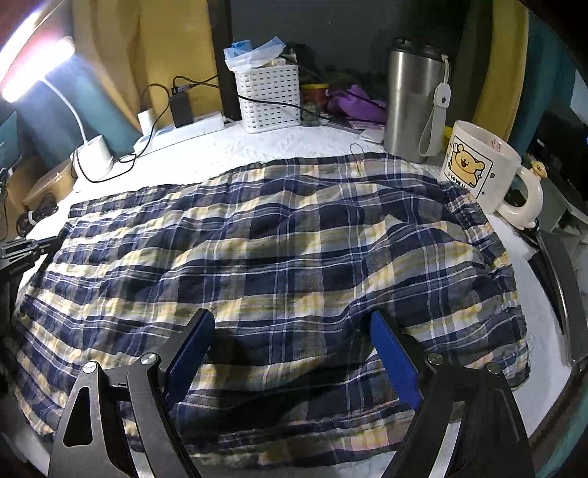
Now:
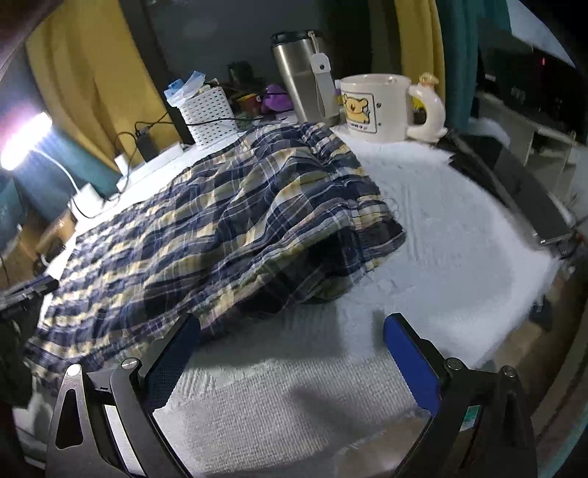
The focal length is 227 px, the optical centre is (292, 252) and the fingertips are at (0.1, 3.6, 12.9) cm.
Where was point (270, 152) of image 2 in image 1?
[412, 209]
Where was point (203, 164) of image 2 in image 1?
[284, 167]
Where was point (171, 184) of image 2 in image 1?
[228, 179]
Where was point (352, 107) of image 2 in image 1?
[464, 162]
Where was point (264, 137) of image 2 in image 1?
[399, 178]
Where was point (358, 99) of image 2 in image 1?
[475, 159]
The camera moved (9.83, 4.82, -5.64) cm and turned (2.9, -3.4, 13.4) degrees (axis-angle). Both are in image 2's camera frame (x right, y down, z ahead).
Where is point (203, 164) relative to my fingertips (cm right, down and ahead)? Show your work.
Match in image 1: (284, 167)
Lens distortion: too large to triangulate
Depth by eye ≈ 25.4 cm
Right of the camera ≈ -11.1 cm
Down from the camera ≈ -11.0 cm
Offset = (right, down, depth) - fingertips = (-11.1, -11.0, 25.4) - (0.1, 3.6, 12.9) = (-11.2, -14.6, 12.5) cm
Would the fingertips close on that exact spot? no
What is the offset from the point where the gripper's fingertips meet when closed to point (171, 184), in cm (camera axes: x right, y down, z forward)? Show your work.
Match in image 1: (228, 179)
Lens distortion: too large to triangulate
Depth by eye ≈ 26.6 cm
Right of the camera ≈ -16.3 cm
Down from the camera ≈ -9.1 cm
Offset = (right, down, depth) - fingertips = (-16.3, -9.1, 26.6) - (0.1, 3.6, 12.9) = (-16.4, -12.7, 13.7) cm
Would the fingertips close on that exact spot? no
